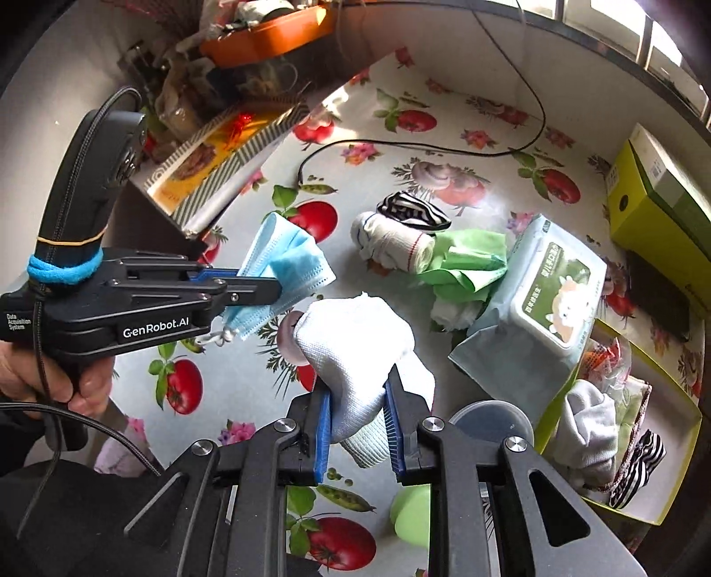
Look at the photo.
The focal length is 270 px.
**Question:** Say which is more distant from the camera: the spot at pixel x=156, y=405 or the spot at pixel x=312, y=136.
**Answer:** The spot at pixel x=312, y=136

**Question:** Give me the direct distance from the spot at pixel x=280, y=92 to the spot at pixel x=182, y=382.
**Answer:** Approximately 0.556 metres

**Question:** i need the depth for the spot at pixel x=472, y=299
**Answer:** Approximately 0.213 metres

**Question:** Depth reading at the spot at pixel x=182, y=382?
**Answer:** Approximately 0.271 metres

